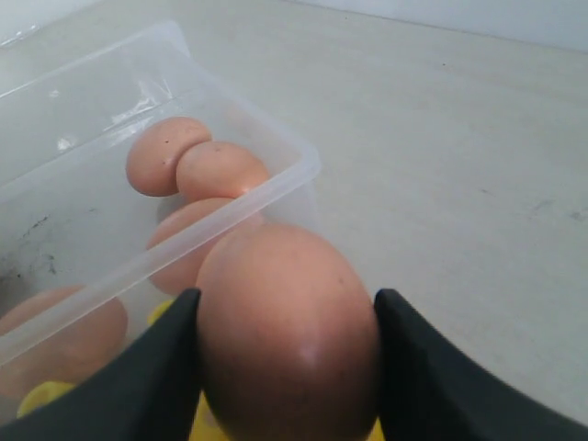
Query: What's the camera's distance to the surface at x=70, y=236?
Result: Maybe 28.8 cm.
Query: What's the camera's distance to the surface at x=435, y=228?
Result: Maybe 23.0 cm.
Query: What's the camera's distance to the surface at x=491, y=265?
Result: Maybe 20.6 cm.
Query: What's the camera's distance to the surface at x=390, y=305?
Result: Maybe 10.8 cm.
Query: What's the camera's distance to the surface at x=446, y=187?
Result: Maybe 25.0 cm.
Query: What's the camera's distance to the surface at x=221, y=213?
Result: Maybe 18.1 cm.
